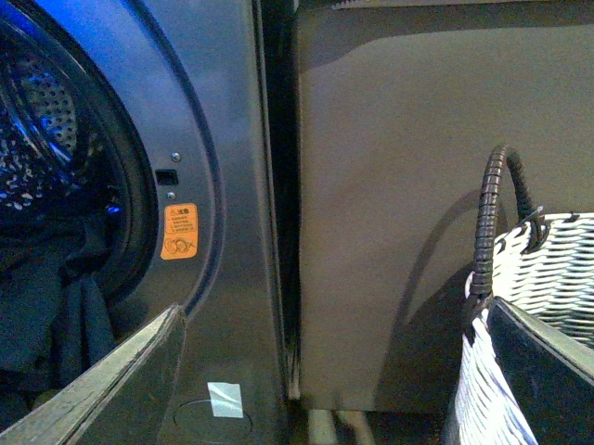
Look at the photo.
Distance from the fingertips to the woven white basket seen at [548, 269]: 34.7cm.
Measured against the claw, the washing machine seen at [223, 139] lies left.
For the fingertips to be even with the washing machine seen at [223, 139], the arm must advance 22.0cm.
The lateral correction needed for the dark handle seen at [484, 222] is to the right.
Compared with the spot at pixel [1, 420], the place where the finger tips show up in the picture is higher.
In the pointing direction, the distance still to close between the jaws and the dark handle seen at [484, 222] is 11.9cm.
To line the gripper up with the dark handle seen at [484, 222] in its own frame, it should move 10.5cm right and 4.0cm down.
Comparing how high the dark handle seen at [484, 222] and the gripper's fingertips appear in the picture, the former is higher.
